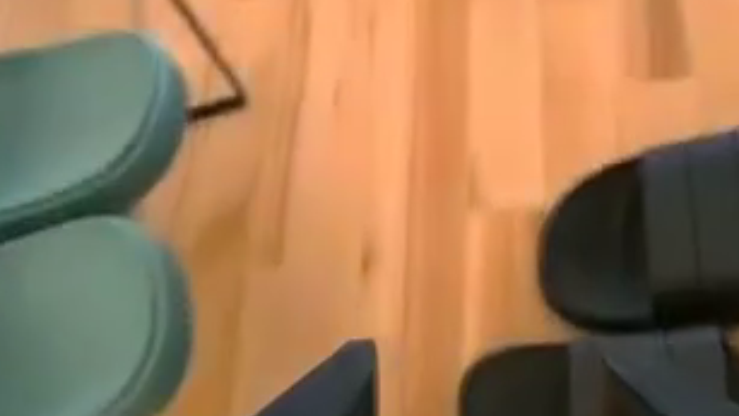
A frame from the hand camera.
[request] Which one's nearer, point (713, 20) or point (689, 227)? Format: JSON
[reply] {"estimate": "point (689, 227)"}
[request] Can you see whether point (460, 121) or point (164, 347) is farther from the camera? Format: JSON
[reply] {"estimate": "point (460, 121)"}
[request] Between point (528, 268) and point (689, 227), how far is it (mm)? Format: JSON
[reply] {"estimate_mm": 99}
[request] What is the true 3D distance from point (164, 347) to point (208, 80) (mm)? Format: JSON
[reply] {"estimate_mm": 332}
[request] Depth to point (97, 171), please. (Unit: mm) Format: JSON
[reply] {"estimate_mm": 299}
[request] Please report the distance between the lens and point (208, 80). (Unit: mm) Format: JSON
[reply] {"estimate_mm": 562}
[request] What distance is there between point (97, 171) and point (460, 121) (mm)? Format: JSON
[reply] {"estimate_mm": 253}
